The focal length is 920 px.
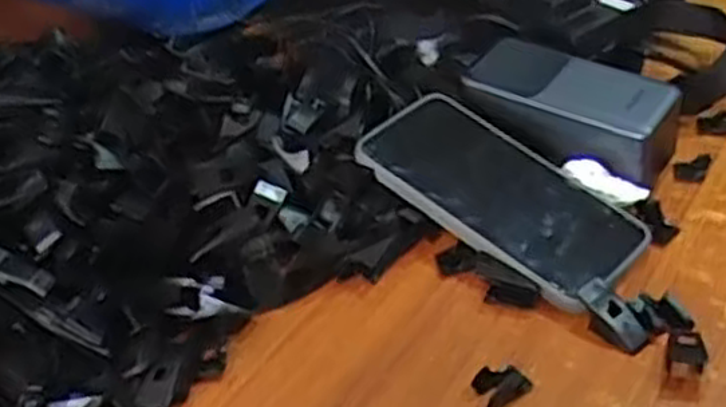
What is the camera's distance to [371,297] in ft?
1.626

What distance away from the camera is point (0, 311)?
0.454 metres

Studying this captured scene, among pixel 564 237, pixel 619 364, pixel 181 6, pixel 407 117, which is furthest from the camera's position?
pixel 181 6

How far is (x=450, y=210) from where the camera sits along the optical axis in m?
0.505

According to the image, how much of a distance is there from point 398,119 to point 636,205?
151mm

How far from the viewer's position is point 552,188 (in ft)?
1.722

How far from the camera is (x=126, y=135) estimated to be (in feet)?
1.678

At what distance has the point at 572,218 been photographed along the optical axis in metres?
0.503

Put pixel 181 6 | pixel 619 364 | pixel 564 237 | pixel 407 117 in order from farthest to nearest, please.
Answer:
pixel 181 6 → pixel 407 117 → pixel 564 237 → pixel 619 364

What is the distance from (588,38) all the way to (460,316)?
0.804ft

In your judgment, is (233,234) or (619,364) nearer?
(619,364)

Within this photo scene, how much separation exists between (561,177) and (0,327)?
1.017 ft

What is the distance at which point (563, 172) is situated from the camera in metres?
0.542

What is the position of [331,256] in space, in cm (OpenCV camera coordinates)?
(-1.7, 2.9, 49.7)

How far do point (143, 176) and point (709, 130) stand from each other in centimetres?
35.8

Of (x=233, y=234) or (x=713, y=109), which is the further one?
(x=713, y=109)

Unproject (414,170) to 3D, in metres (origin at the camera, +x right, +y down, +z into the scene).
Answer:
(0.030, -0.019, 0.520)

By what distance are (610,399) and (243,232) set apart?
209 millimetres

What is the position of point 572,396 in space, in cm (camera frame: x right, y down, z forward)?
(10.1, 9.3, 43.2)

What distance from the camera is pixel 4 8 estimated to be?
2.630ft

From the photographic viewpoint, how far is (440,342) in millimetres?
473

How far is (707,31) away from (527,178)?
0.755 feet

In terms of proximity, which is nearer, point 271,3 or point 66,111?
point 66,111
